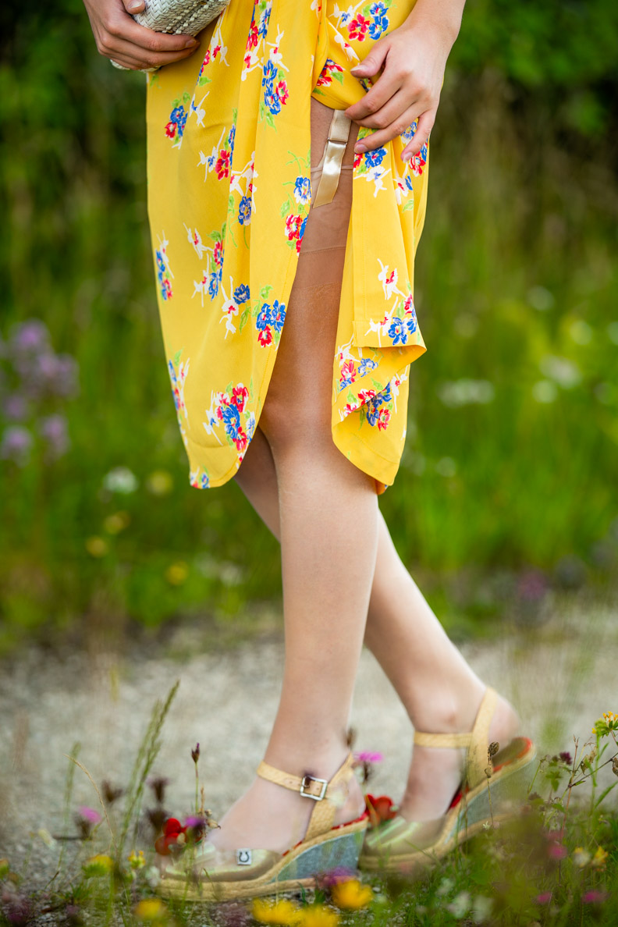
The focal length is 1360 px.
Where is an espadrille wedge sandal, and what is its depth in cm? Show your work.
Location: (271, 864)
Edges: (161, 893), (366, 813)
Size in pixels = sqrt((366 - 161)^2 + (893 - 813)^2) = 220 px
Real size: about 22.0 cm
Distance from the camera = focal length * real size / size in pixels = 1360 * 22.0 / 220 = 136.0 cm
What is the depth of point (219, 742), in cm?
176.5
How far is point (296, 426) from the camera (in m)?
1.31
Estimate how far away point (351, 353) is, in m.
1.24
